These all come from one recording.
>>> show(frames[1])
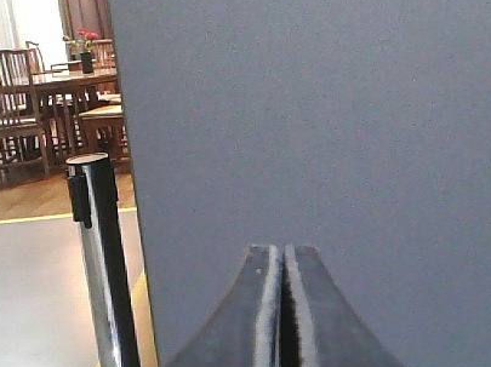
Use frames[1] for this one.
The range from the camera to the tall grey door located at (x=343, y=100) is 49.8 cm.
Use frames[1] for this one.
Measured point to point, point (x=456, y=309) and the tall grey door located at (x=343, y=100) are 22.3 cm apart.
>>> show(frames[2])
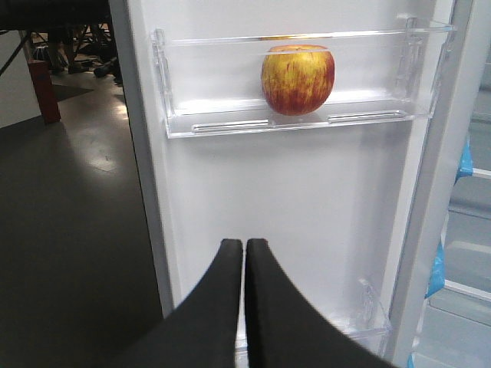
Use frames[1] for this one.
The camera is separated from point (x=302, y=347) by 8.3 cm.
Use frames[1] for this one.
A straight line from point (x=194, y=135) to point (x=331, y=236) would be 15.2 cm long.
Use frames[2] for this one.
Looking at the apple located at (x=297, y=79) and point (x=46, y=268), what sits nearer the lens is the apple located at (x=297, y=79).
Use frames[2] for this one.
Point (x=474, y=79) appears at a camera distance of 40.8 cm.
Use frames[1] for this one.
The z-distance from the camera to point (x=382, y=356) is 8.0 cm.
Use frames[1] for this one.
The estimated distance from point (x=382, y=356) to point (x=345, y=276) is 47.8 cm.
